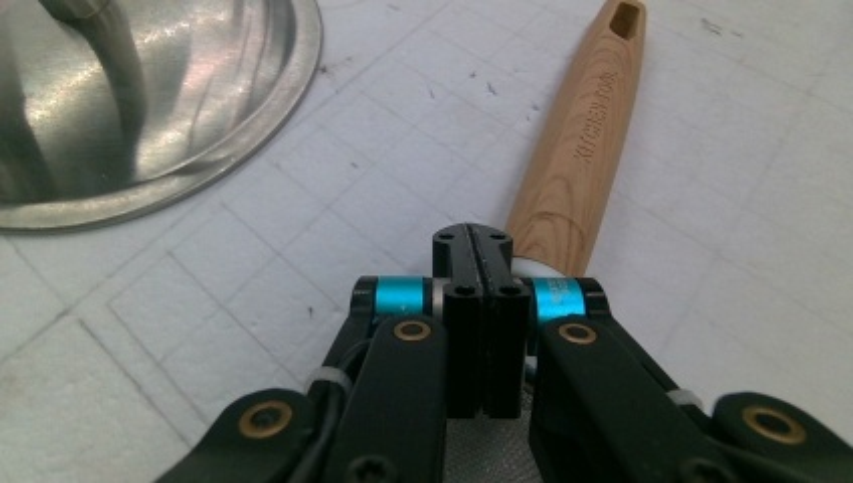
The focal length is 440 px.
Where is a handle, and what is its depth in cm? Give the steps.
Position in the image: (588, 131)
Edge pixels: (545, 118), (621, 143)
Apparent size = sqrt((621 - 545)^2 + (143 - 118)^2) = 80 px
Physical size ≈ 2.4 cm
Depth = focal length * physical size / apparent size = 440 * 2.4 / 80 = 13.2 cm
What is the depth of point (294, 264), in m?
0.121
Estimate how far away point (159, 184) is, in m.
0.130
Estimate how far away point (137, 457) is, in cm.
9.9
